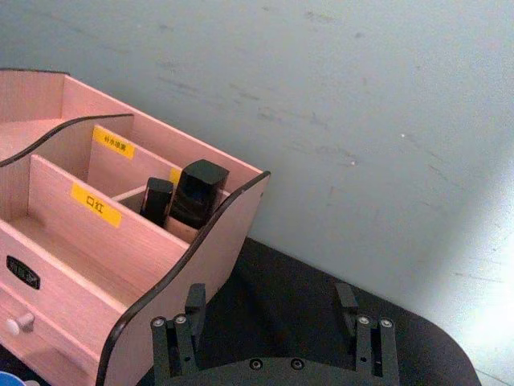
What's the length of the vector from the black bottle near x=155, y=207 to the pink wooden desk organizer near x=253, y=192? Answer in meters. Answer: around 0.084 m
